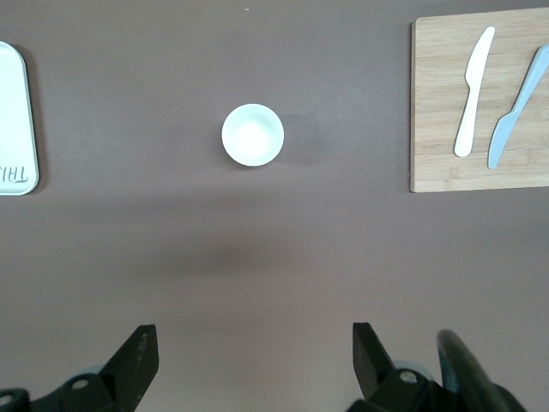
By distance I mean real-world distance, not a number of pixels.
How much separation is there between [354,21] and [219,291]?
44.8 centimetres

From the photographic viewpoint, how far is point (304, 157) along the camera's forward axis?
493mm

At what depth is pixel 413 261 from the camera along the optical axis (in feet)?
1.69

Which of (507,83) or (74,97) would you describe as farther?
(74,97)

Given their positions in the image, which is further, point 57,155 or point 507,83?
point 57,155

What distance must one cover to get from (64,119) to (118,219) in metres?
0.17

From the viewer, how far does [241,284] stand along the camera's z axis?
0.53m

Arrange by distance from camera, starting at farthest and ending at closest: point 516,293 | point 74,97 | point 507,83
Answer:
point 516,293, point 74,97, point 507,83

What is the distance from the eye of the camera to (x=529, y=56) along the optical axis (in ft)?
1.47

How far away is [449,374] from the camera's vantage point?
0.11 metres

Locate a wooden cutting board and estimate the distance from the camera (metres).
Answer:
[445,103], 0.461 metres

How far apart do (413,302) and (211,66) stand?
0.47 metres

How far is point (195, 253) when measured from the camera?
1.715 ft

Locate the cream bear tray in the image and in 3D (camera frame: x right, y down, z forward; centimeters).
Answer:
(13, 121), at (-39.4, -12.9, 49.2)

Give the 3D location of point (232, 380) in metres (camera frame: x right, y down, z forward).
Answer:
(-0.074, 0.293, 0.559)

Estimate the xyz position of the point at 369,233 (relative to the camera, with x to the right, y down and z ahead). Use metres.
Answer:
(0.143, 0.041, 0.510)

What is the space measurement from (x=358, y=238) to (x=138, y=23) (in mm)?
449

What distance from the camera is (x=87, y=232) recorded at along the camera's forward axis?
52.2cm

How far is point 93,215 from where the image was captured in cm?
51.7
